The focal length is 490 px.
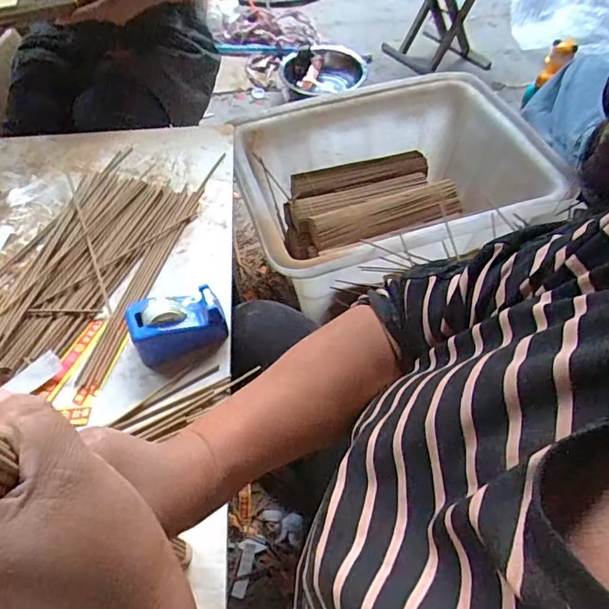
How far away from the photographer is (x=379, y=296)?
358 millimetres

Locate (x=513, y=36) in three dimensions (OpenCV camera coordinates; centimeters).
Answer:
(73.0, -93.7, 171.5)

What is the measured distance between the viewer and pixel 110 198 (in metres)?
0.668

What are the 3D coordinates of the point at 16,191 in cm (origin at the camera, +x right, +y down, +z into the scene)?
(-41.7, -16.4, 71.1)

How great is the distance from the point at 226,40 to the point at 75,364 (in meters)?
1.528

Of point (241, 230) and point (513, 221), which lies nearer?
point (513, 221)

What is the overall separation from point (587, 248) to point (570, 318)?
4.3 cm

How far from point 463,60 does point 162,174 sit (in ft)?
4.418

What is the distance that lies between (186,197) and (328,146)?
1.564 ft

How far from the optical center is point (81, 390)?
20.50 inches

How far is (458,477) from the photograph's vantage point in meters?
0.230

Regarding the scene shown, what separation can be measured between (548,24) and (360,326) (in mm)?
1917

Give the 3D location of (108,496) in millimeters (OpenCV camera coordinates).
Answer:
(-74, 73, 187)

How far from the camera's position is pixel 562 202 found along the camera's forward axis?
2.781ft

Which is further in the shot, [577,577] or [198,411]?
[198,411]

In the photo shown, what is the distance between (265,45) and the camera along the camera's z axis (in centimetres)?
167.1

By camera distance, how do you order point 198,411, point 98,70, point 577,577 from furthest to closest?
point 98,70
point 198,411
point 577,577

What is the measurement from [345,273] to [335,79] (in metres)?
0.972

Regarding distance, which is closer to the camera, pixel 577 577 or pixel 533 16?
pixel 577 577

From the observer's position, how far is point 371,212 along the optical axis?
1.001 metres

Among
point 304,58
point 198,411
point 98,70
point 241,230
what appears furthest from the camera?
point 304,58

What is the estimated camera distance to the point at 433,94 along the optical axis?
1063 millimetres

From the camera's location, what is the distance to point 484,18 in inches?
70.83
